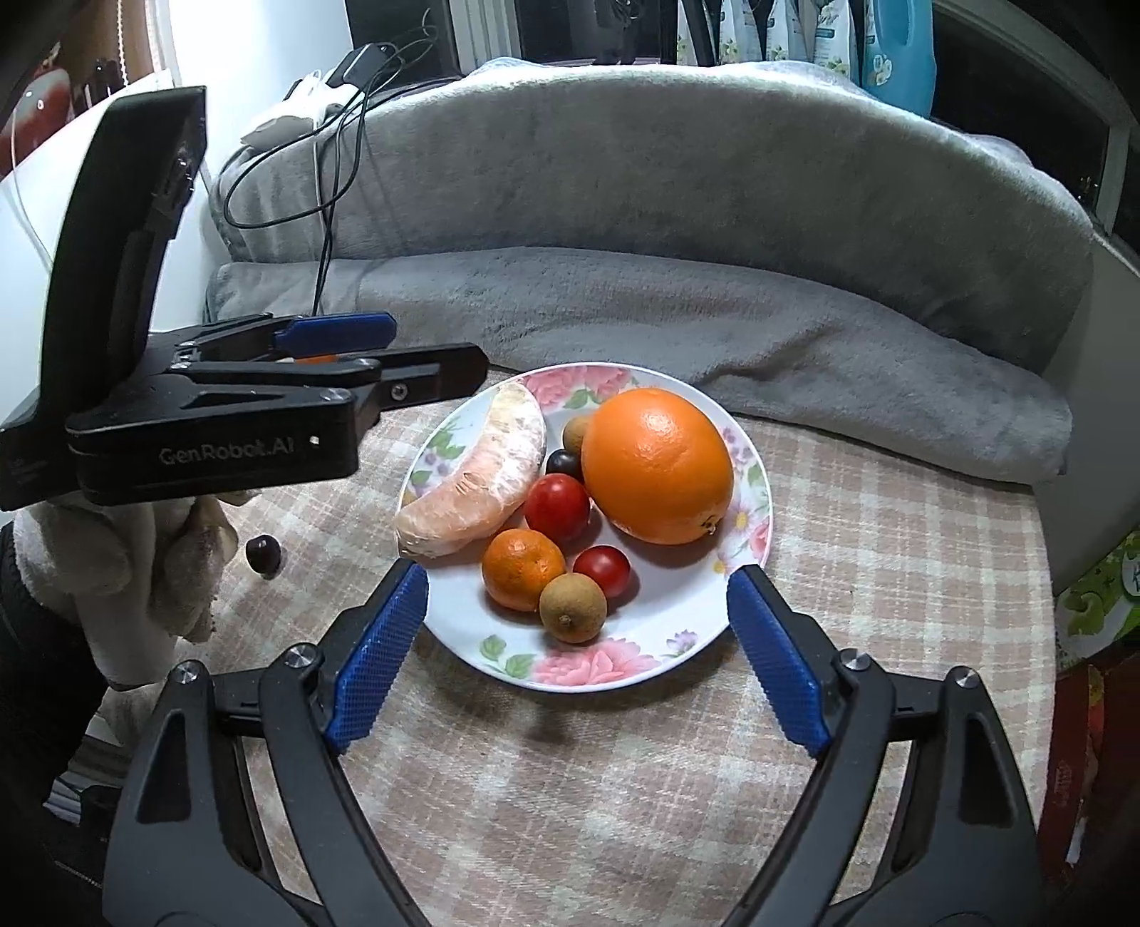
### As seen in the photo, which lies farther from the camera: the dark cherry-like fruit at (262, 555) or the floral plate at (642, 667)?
the dark cherry-like fruit

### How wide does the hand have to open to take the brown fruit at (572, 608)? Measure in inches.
1.1 in

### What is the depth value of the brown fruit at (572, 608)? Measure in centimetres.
15.9 cm

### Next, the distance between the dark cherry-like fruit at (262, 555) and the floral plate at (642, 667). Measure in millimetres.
224 mm

